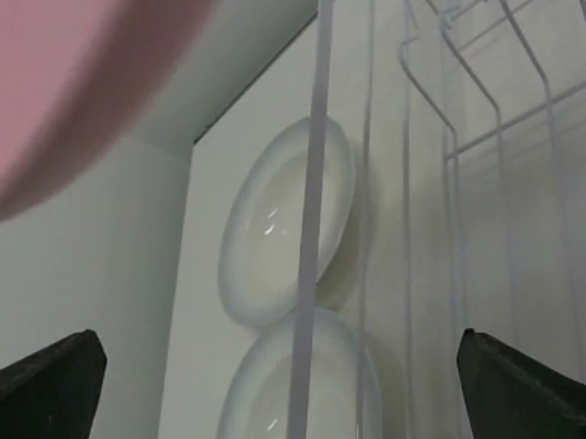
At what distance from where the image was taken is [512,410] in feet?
0.362

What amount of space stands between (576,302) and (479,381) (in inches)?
7.38

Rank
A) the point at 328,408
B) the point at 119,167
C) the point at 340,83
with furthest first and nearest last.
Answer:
the point at 119,167 → the point at 340,83 → the point at 328,408

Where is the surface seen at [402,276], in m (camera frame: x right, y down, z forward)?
(0.073, 0.038, 0.401)

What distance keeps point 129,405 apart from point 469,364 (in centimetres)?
67.4

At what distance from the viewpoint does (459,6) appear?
45.8 centimetres

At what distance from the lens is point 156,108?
0.870 m

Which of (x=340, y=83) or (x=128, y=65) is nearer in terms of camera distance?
(x=128, y=65)

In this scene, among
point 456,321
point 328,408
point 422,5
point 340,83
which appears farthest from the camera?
point 340,83

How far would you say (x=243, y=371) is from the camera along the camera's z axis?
1.511 ft

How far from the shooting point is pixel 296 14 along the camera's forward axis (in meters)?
0.720

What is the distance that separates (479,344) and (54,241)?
73.0cm

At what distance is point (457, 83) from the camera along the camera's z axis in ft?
1.401

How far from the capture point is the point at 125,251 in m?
0.828

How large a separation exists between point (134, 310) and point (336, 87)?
41.5 cm

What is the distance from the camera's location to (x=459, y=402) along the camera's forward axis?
325 mm

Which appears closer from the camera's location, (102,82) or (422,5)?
(102,82)

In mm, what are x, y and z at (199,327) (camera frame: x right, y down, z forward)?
(-98, 114, 630)

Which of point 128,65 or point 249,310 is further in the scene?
point 249,310

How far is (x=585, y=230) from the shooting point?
30.2 centimetres

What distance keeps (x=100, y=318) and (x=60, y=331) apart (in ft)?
0.175

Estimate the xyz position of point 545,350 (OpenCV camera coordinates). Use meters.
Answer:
(0.127, 0.066, 0.295)

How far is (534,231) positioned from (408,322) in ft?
0.309
